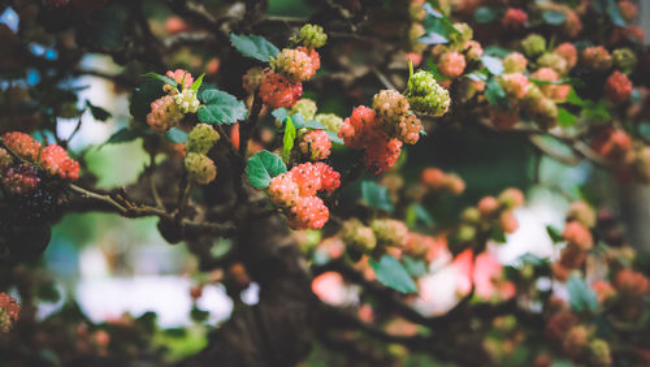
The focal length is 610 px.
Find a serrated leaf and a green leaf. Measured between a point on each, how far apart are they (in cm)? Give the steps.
Serrated leaf: pixel (254, 47), depth ~ 19.6 cm
Green leaf: pixel (221, 108), depth ~ 18.4 cm
Gap in the image plane ~ 2.3 cm
Depth gap = 19.6 - 18.4 = 1.2 cm
Distance = sqrt(gap in the image plane**2 + depth gap**2) = sqrt(2.3**2 + 1.2**2) = 2.6 cm
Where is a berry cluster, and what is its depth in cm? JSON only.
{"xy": [289, 69], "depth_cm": 18.4}
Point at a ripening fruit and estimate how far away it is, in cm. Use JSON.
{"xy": [427, 95], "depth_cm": 18.1}
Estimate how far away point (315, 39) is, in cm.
19.5
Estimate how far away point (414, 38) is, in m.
0.27
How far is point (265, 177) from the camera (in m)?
0.18
